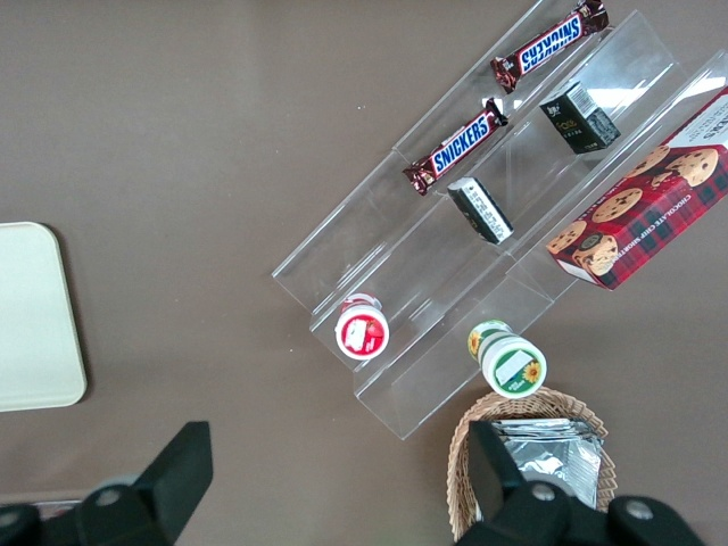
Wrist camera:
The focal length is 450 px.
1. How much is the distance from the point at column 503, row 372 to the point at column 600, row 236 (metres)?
Close to 0.138m.
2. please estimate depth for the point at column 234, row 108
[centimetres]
The camera is 56.8cm from the point at column 234, row 108.
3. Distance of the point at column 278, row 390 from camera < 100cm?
Yes
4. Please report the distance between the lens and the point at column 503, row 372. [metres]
0.385m, roughly.
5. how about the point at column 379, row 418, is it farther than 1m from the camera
No
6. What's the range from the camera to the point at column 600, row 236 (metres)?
About 0.372m from the camera.
